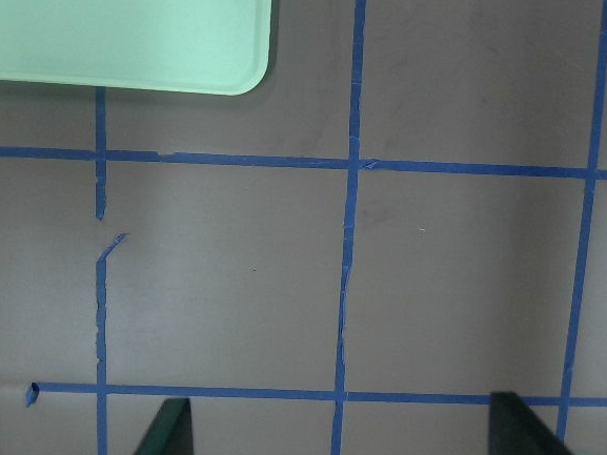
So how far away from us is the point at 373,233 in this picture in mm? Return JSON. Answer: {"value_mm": 491}
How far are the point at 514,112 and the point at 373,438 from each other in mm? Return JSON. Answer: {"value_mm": 364}
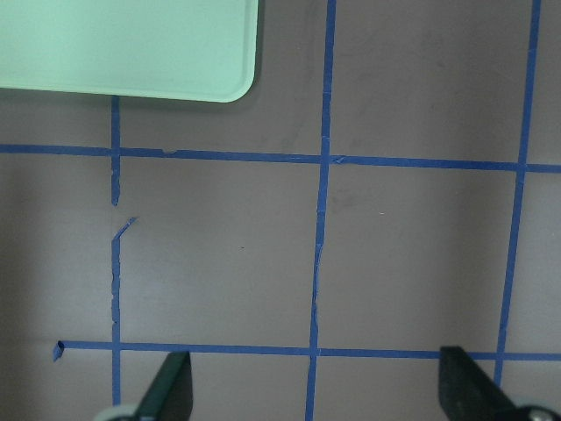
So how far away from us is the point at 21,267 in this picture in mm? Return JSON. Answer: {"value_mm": 493}
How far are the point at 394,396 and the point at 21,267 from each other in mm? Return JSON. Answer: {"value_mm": 493}
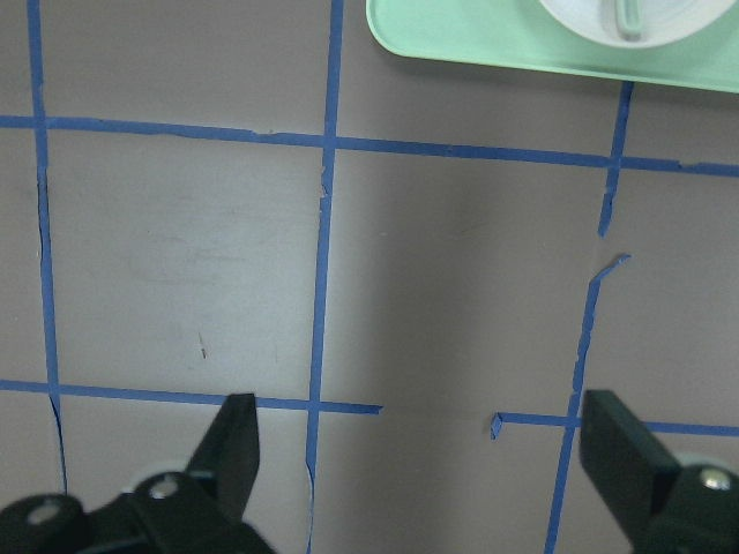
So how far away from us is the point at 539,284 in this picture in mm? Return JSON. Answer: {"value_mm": 476}
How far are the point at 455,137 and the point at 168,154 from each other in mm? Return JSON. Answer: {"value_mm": 240}
